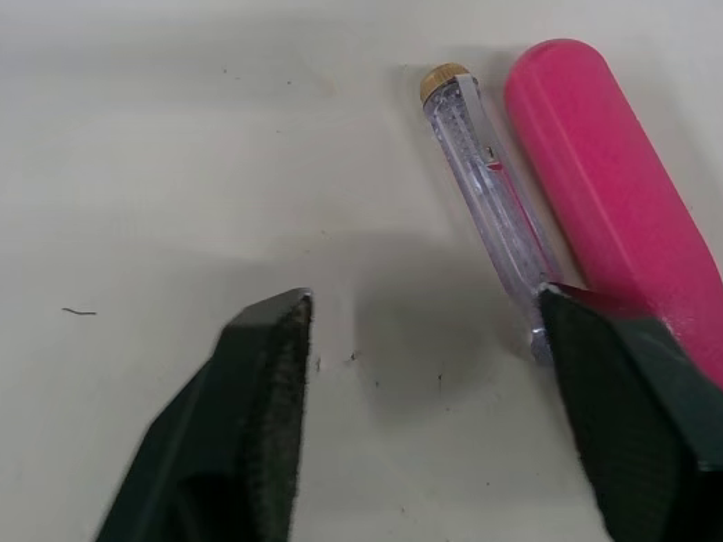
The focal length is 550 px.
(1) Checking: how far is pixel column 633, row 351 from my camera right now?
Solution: I'd say 69 mm.
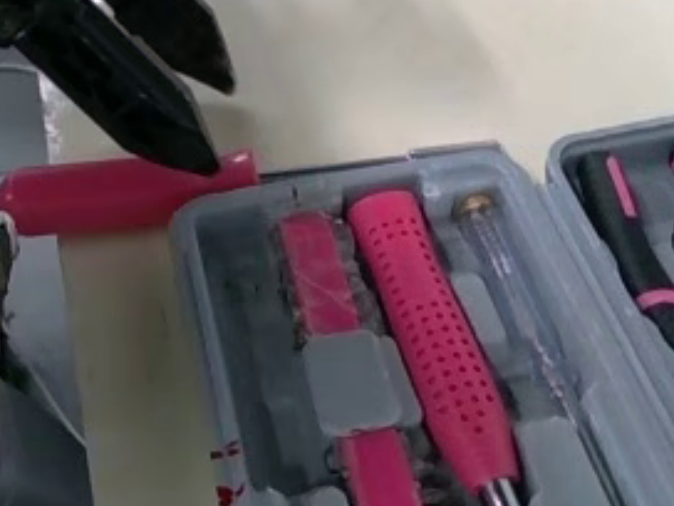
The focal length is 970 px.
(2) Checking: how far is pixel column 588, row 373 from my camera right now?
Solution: I'd say 282 mm.
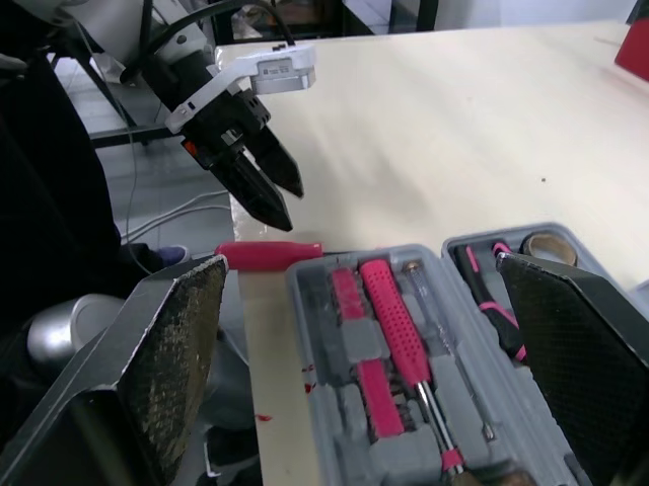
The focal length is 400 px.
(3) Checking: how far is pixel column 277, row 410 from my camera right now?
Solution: I'd say 247 mm.
